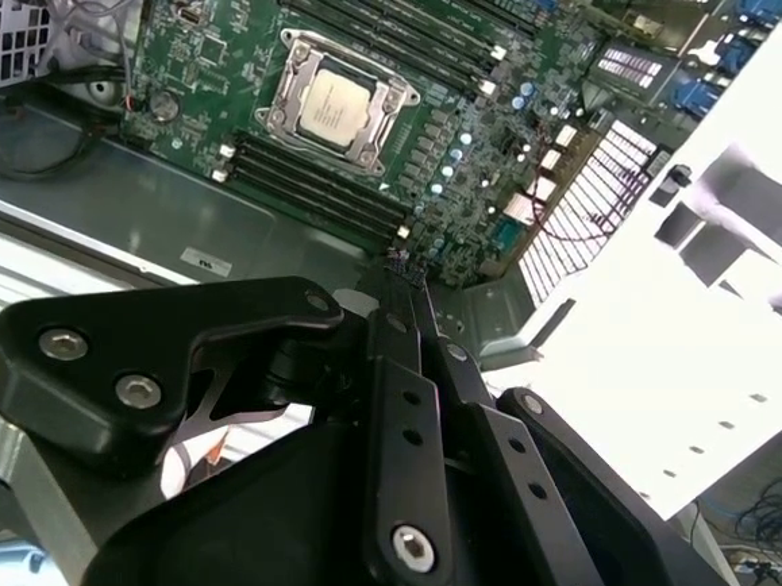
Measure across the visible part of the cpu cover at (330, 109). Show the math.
Real size ≈ 6.8 cm
Endpoints: (313, 147), (356, 53)
Size in the image = √((356 - 313)² + (147 - 53)²) = 103 px
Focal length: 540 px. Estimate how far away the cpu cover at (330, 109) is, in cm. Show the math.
Depth = focal length × real size / size in the image = 540 × 6.8 / 103 = 35.7 cm
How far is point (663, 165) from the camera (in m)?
0.24
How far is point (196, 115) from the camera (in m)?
0.39
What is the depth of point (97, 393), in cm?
7.0
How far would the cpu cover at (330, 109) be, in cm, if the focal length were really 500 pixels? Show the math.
Depth = focal length × real size / size in the image = 500 × 6.8 / 103 = 33.0 cm
